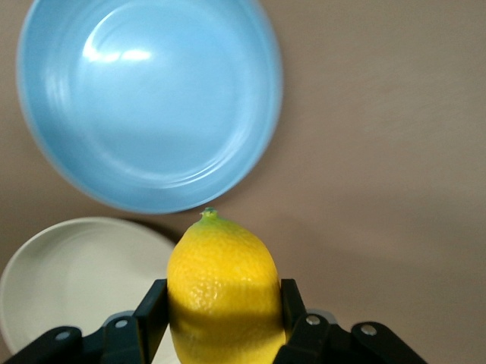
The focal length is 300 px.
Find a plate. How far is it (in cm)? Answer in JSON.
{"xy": [150, 98], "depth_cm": 23.8}
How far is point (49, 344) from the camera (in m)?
0.098
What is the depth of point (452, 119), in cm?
24.2
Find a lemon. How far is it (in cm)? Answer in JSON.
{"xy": [223, 282], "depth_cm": 13.2}
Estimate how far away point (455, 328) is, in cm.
28.4
